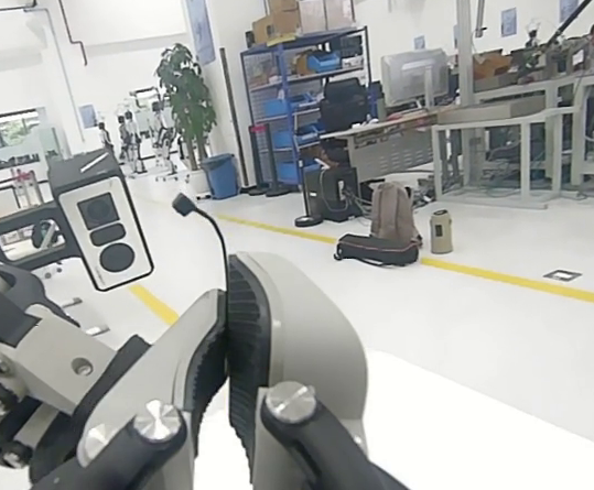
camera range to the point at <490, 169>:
4.3 metres.
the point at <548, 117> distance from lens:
3.8 metres.
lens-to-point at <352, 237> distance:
3.3 metres.
